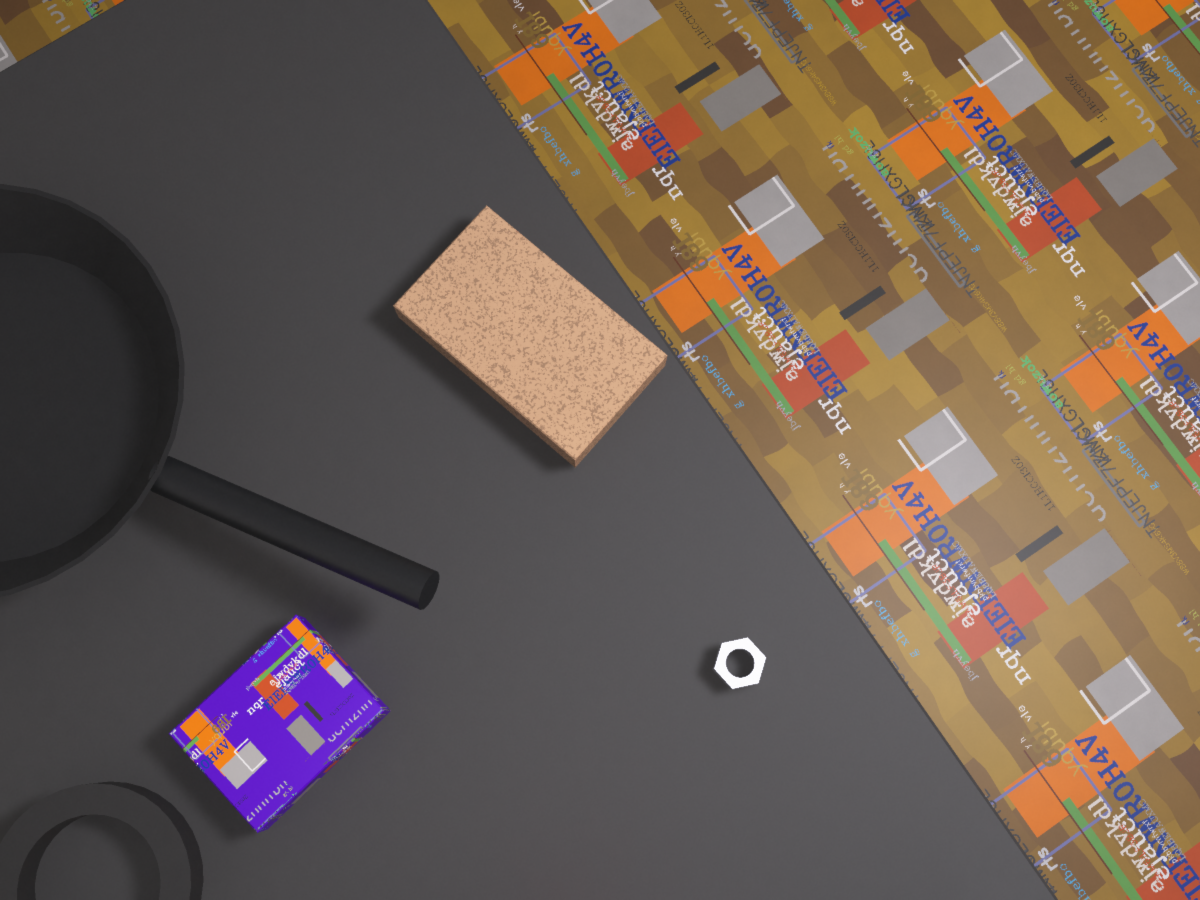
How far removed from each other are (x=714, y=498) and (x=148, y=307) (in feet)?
1.136

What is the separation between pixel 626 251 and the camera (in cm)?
147.7

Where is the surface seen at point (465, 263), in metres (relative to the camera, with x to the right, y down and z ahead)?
(-0.078, -0.109, 0.789)

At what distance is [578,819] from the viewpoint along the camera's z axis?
2.469ft

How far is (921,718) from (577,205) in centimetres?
86.0

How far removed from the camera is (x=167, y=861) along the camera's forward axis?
72.3cm

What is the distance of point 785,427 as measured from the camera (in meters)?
1.440

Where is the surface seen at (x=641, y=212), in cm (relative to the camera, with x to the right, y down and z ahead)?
(4.6, -26.1, 148.6)

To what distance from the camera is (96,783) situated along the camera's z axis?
731 mm

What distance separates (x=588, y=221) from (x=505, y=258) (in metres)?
0.708

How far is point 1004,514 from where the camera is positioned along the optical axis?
1424 mm

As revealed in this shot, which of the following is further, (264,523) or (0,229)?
(0,229)

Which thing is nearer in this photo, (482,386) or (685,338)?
(482,386)

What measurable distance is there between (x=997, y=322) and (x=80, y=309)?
0.994 m

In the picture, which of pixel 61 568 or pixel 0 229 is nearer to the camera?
pixel 61 568

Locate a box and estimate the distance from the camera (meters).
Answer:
(279,723), 0.736 meters

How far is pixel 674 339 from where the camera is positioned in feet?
4.783

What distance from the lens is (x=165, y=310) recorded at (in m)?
0.764
